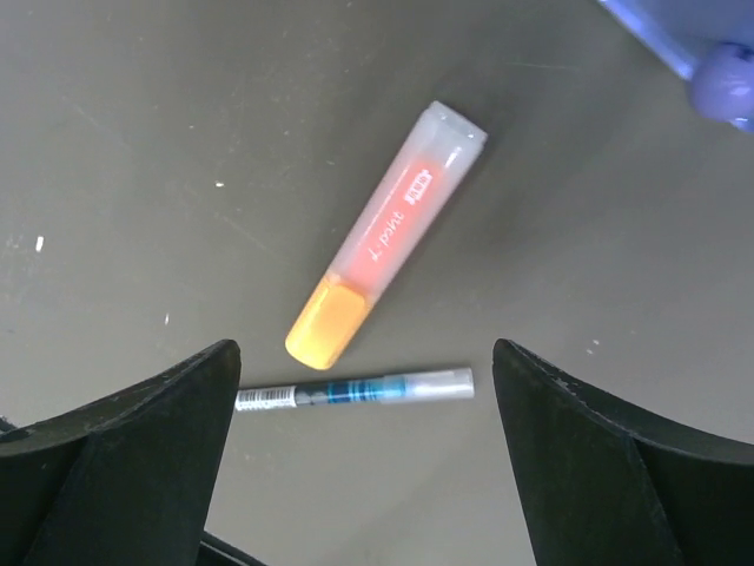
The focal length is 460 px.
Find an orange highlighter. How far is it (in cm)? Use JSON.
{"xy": [443, 144], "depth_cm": 15.4}
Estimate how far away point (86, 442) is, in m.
0.071
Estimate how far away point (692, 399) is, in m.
0.207
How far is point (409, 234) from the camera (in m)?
0.170
